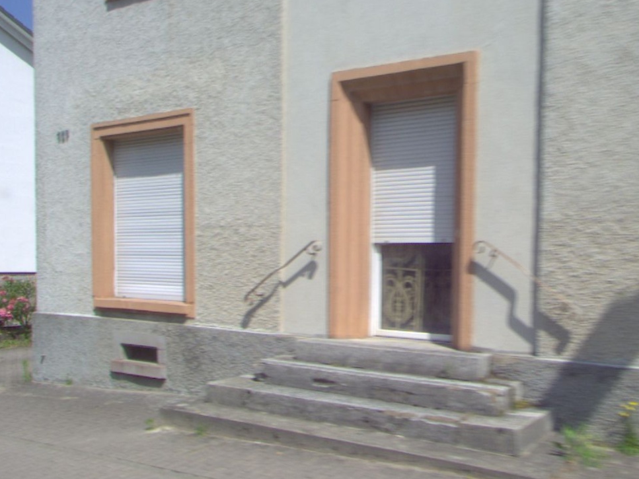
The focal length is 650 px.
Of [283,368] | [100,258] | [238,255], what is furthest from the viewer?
[100,258]

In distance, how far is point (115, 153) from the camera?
8.70 metres

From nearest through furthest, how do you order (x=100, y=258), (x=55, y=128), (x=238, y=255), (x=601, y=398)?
(x=601, y=398)
(x=238, y=255)
(x=100, y=258)
(x=55, y=128)

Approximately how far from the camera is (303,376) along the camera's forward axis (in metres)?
5.78

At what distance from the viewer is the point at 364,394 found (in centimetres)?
538

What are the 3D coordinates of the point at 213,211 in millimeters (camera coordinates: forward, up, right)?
(7385, 280, -1136)

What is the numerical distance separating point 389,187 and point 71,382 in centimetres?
509

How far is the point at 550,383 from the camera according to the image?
194 inches

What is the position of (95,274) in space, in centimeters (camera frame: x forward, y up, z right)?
(860, -44, -278)

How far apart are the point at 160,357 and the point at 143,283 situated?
43.8 inches

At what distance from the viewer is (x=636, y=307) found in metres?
4.56

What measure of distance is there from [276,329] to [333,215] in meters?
1.33

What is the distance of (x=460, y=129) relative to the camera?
569 cm

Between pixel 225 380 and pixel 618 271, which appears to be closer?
pixel 618 271

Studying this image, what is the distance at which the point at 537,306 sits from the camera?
511 centimetres

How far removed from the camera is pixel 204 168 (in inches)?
295

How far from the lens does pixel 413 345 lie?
603 cm

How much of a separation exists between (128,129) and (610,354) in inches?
240

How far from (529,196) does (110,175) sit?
18.1ft

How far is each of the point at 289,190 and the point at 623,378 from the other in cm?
369

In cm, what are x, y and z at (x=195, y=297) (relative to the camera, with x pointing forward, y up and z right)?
(749, -64, -136)

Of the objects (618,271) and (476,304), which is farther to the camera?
(476,304)

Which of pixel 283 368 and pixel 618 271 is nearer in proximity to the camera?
pixel 618 271
